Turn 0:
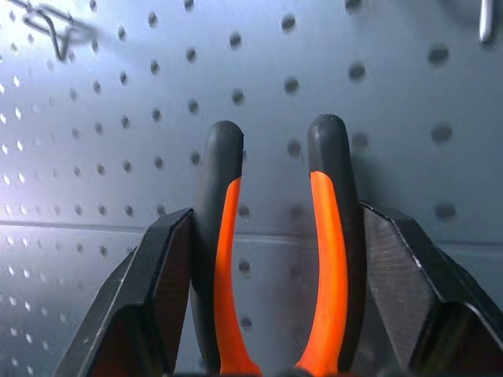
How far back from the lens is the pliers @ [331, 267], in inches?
about 3.2 inches

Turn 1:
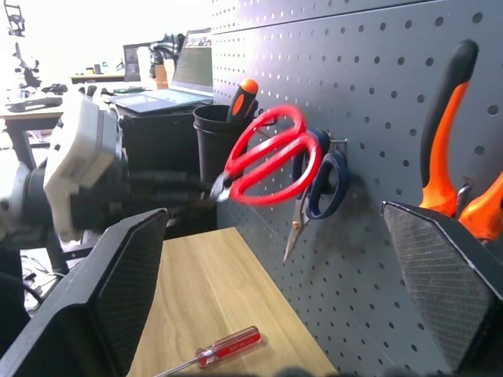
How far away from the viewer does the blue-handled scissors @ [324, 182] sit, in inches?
about 11.9 inches

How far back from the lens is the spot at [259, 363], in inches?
about 15.3 inches

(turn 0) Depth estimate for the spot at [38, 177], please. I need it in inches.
about 8.4 inches

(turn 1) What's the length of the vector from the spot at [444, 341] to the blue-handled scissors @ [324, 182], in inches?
about 9.3 inches

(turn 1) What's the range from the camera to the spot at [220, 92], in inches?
about 26.1 inches

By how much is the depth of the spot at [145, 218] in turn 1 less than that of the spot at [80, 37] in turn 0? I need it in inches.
3.7 inches

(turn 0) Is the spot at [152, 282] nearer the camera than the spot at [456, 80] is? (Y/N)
Y

